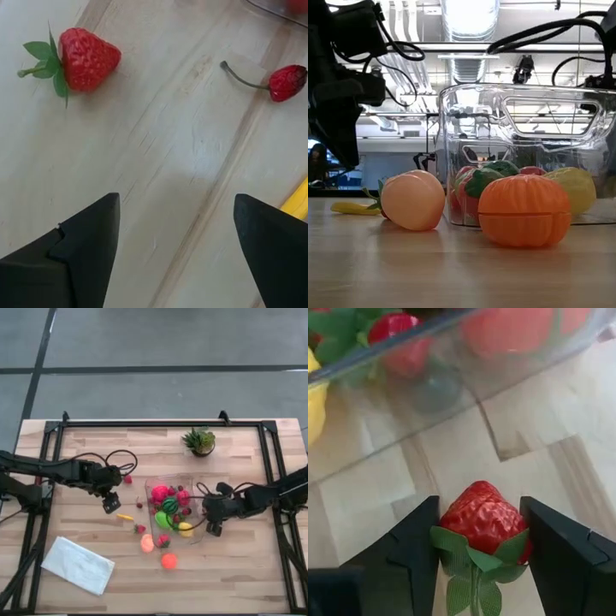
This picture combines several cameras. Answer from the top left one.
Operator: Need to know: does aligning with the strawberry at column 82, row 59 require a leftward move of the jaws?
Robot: Yes
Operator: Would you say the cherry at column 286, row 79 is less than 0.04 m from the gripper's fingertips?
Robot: No
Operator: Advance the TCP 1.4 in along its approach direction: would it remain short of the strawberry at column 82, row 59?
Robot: Yes
